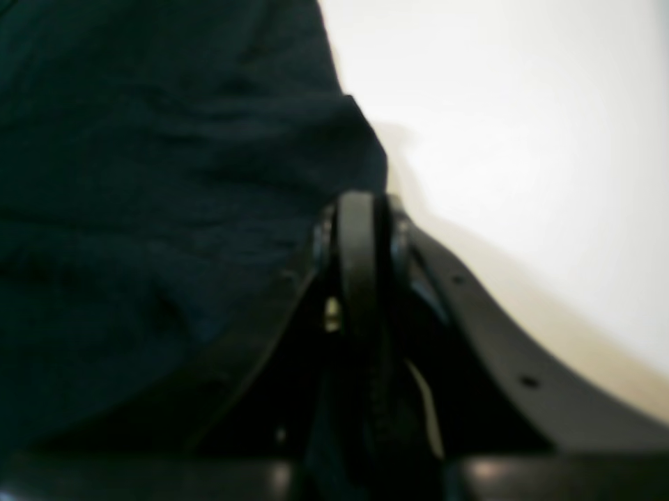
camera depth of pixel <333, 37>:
14.3 cm.
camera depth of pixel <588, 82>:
11.6 cm.
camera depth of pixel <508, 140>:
11.8 cm.
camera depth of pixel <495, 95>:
12.2 cm.
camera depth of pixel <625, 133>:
10.9 cm.
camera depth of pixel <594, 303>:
10.1 cm.
